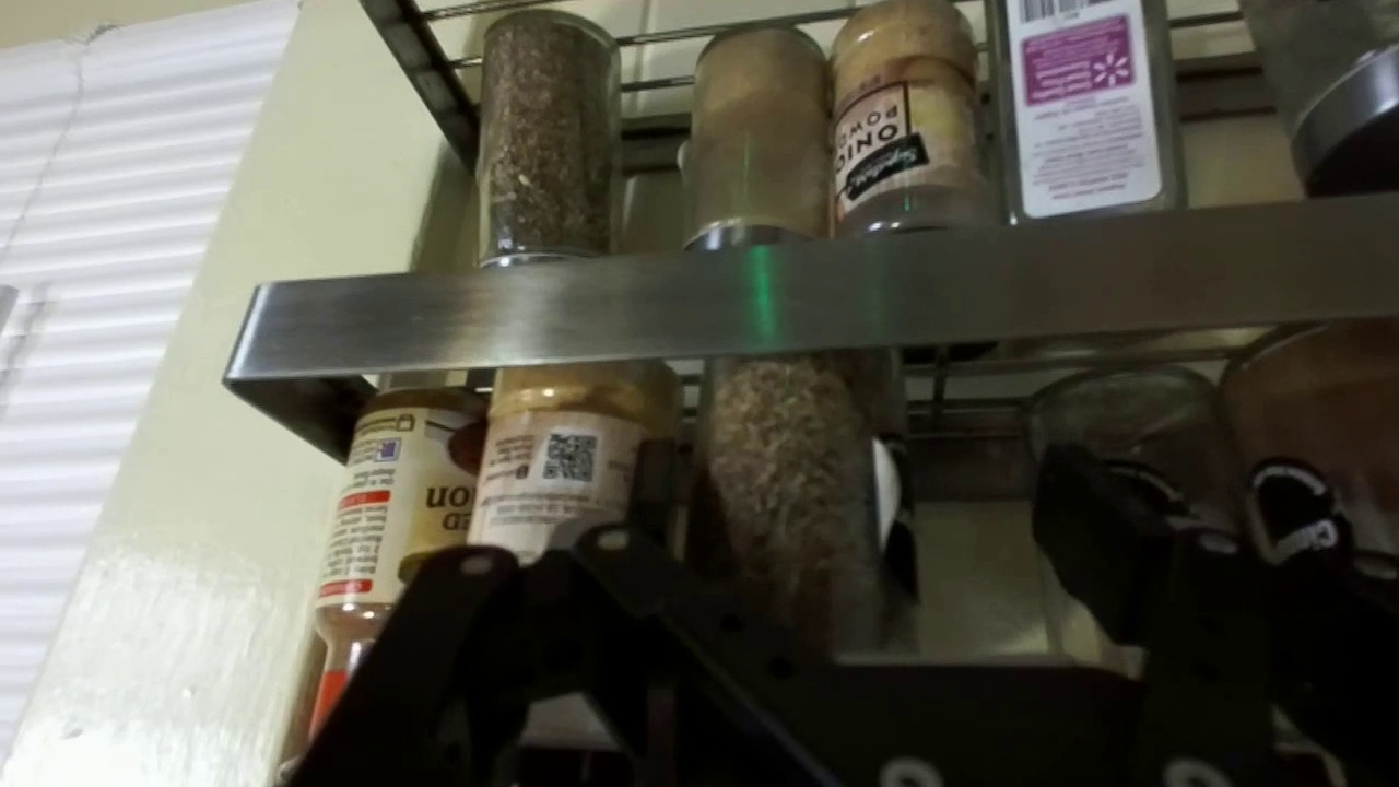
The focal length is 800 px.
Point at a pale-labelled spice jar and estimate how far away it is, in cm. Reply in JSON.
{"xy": [556, 470], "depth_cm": 15.7}
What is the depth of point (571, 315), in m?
0.159
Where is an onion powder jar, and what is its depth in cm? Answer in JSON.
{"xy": [913, 120], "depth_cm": 21.4}
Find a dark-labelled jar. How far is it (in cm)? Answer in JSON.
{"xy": [1301, 481], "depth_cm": 15.7}
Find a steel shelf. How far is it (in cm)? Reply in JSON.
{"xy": [808, 310], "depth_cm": 15.0}
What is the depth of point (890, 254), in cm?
15.1
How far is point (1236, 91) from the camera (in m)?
0.254
